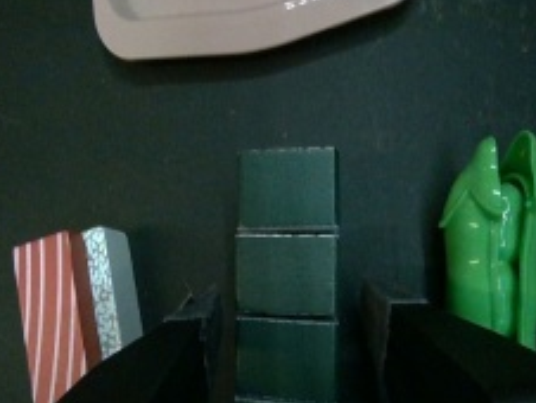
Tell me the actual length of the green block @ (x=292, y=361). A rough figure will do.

32mm.

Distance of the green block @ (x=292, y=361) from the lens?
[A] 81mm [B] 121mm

B

